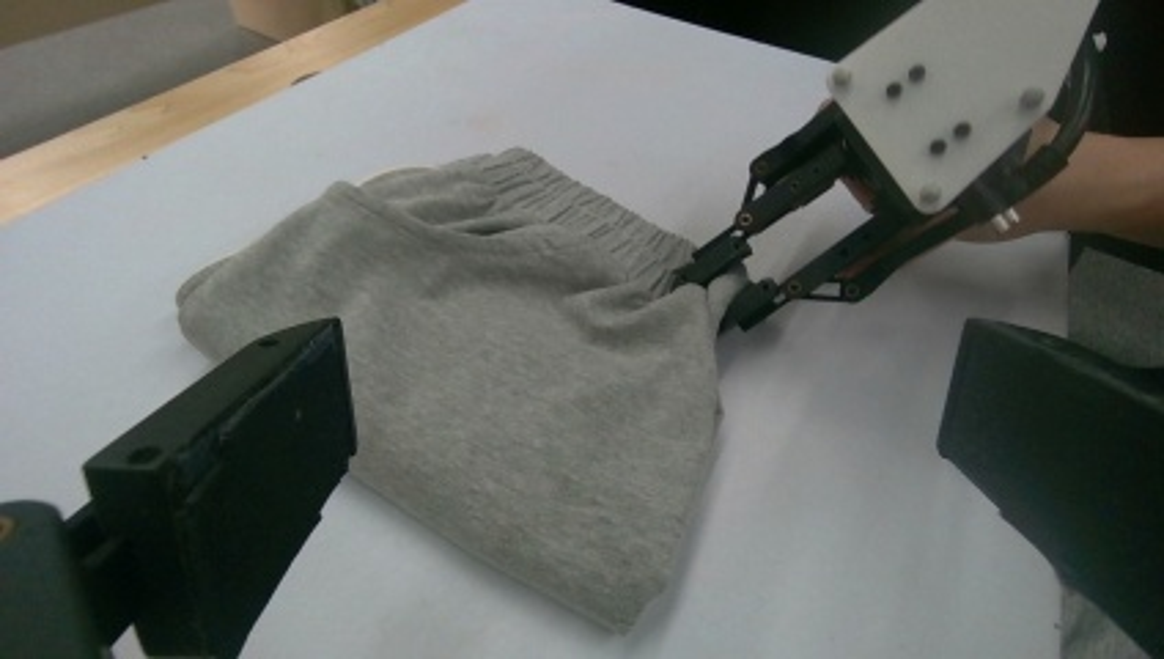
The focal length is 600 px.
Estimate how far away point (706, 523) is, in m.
0.225
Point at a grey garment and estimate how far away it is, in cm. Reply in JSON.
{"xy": [531, 350], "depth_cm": 24.0}
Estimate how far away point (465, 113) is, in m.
0.409
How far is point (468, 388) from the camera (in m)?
0.228
